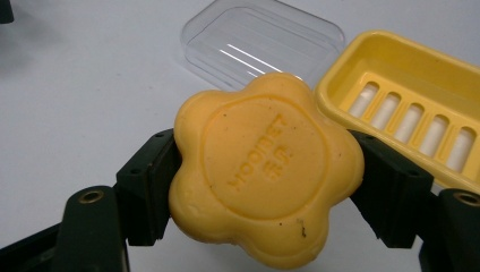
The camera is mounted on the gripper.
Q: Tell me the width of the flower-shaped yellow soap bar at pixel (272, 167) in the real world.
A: 5.6 centimeters.
